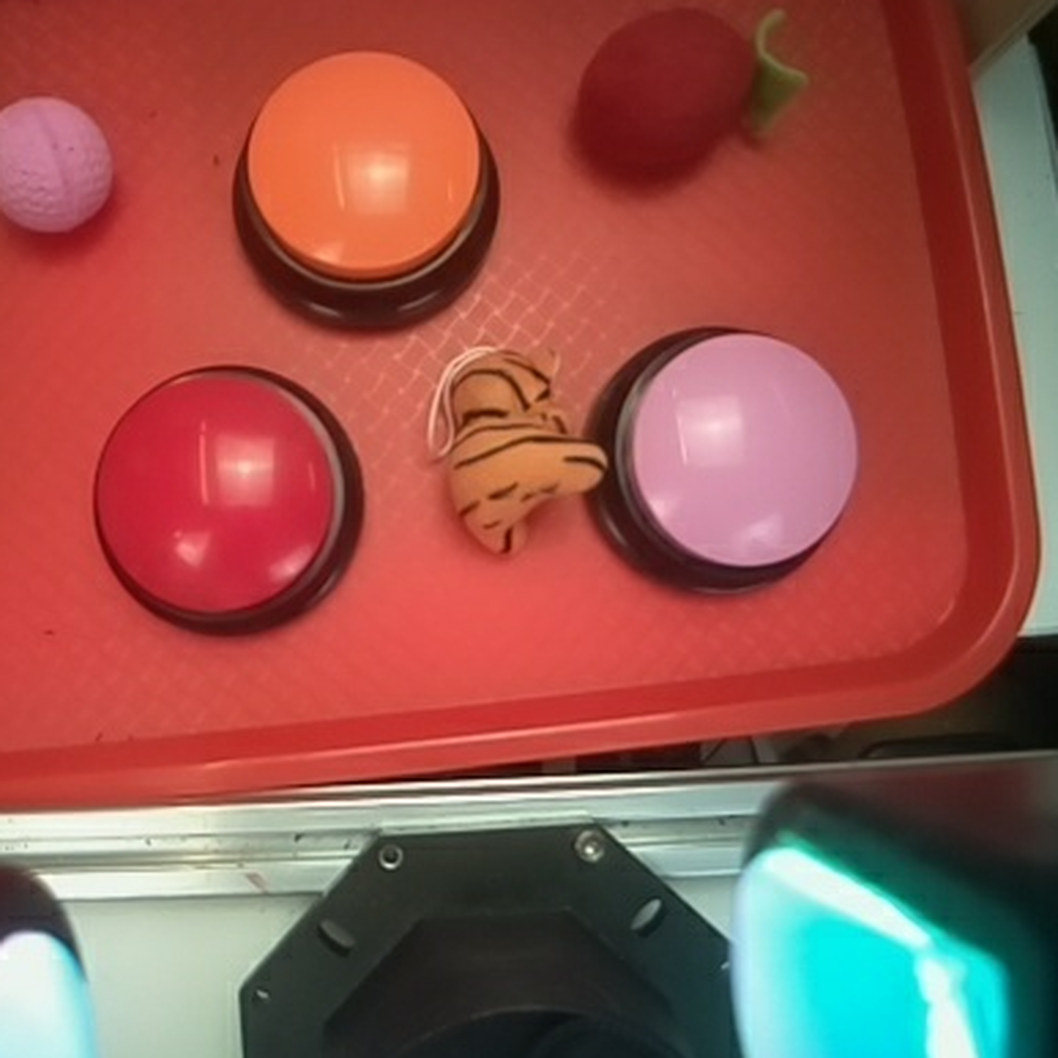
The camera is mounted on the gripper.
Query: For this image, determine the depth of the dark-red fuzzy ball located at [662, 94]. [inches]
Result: 11.0 in
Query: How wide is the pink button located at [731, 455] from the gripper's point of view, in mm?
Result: 73 mm
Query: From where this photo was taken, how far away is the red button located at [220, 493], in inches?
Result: 11.1 in
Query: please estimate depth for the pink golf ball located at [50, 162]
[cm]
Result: 28.1 cm
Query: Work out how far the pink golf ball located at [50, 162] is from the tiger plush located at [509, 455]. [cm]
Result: 17.5 cm
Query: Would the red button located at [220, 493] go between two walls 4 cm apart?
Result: No
